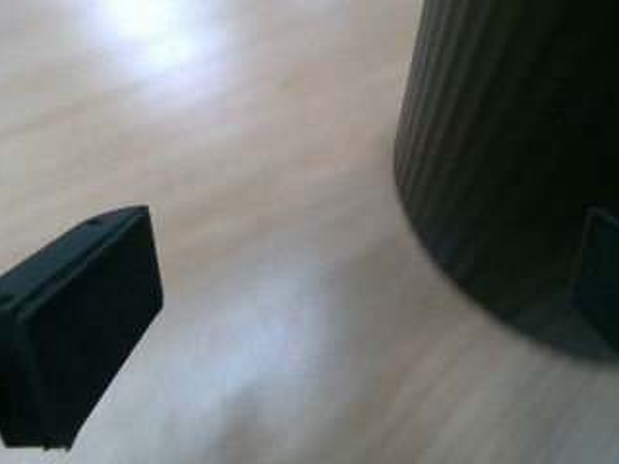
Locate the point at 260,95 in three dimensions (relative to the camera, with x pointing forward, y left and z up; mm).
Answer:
(238, 27, 77)

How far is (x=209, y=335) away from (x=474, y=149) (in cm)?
12.1

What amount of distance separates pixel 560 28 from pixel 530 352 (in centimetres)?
12.9

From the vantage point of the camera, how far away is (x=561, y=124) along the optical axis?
10.2 cm

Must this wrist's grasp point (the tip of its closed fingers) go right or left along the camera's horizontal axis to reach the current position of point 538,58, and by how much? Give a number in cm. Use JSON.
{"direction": "right", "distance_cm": 4.3}

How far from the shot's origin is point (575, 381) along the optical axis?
6.39 inches

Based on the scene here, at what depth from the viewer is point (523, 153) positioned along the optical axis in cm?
11.6

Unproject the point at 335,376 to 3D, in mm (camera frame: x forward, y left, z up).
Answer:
(163, -10, -56)

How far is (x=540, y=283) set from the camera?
142 mm

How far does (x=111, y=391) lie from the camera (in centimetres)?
15.9

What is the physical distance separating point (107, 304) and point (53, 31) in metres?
0.257

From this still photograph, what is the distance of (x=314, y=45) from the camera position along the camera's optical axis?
0.862 feet

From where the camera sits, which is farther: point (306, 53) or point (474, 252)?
point (306, 53)

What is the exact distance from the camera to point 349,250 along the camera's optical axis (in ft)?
0.624

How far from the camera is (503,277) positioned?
0.501 feet

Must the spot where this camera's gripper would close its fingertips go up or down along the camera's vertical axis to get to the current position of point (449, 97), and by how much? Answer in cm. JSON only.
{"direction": "up", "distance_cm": 4.0}

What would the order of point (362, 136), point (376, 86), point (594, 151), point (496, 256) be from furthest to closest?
point (376, 86), point (362, 136), point (496, 256), point (594, 151)

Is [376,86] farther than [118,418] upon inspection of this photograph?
Yes

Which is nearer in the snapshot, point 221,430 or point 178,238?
point 221,430

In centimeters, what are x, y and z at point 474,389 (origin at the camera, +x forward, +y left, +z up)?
(16.1, -6.5, -6.2)

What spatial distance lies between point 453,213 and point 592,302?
8.1cm

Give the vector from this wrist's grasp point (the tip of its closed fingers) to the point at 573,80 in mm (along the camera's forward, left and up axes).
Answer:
(-14, -49, 31)

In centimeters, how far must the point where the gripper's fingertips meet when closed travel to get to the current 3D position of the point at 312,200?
9.8

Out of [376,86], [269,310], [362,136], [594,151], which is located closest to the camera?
[594,151]

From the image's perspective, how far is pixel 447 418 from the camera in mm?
155

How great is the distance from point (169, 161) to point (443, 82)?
13.8cm

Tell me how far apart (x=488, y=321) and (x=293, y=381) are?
86mm
